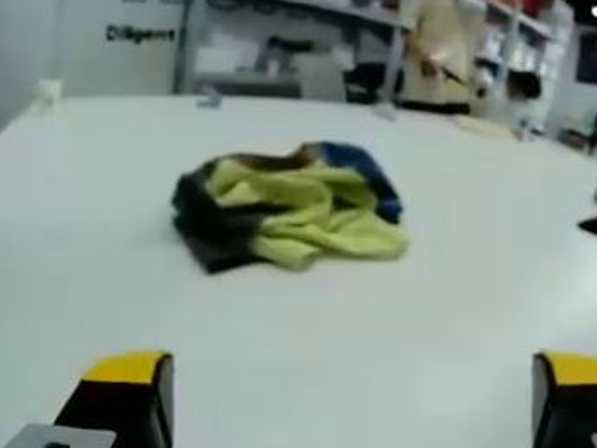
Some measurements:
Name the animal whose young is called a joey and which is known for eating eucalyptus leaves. The koala
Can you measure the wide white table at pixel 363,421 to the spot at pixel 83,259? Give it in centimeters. 28.6 centimeters
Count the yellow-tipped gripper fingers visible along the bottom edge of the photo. There are two yellow-tipped gripper fingers.
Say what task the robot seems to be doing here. The gripper seems to be about to pick up or fold a crumpled piece of fabric.
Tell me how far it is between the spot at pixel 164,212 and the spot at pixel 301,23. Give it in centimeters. 279.8 centimeters
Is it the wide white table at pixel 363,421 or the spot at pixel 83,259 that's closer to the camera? The wide white table at pixel 363,421
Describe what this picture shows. A crumpled yellow-green, black and blue cloth lies on a large white table in front of two yellow-tipped gripper fingers, with shelves and a person blurred in the background.
